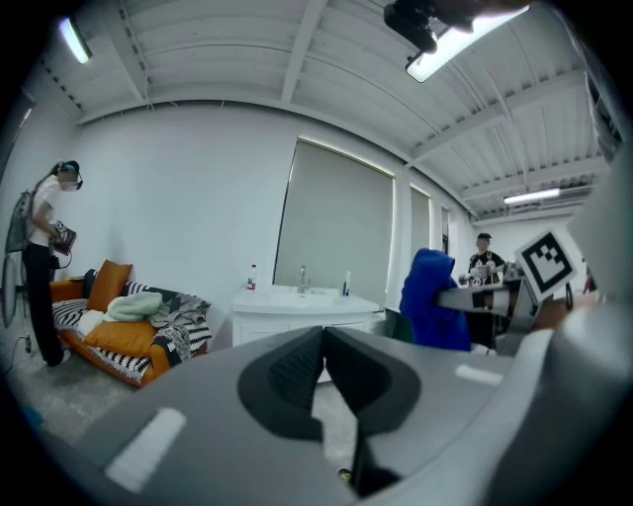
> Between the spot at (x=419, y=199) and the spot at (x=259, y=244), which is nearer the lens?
spot at (x=259, y=244)
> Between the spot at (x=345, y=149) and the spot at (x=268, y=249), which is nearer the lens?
spot at (x=268, y=249)
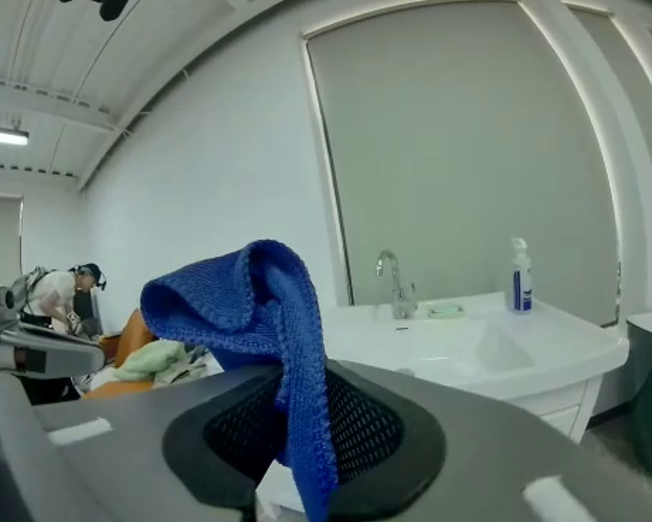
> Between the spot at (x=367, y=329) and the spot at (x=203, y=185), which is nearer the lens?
spot at (x=367, y=329)
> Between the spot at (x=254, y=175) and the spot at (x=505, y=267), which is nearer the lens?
spot at (x=505, y=267)
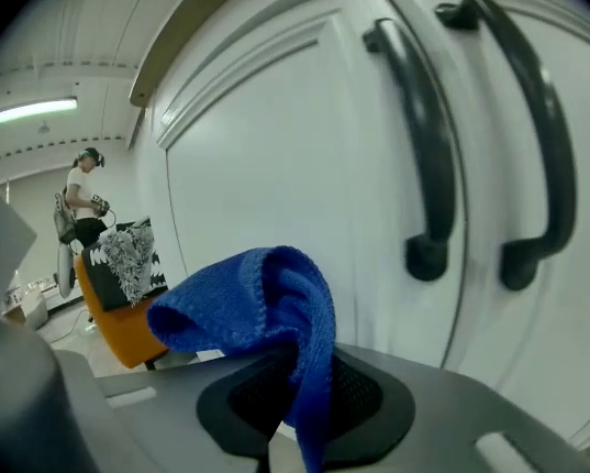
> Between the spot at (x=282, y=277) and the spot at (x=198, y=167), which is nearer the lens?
spot at (x=282, y=277)
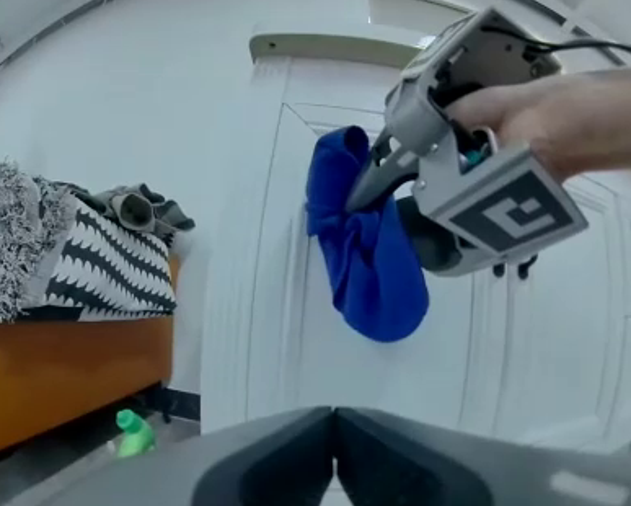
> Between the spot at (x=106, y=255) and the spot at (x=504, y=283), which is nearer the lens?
spot at (x=504, y=283)
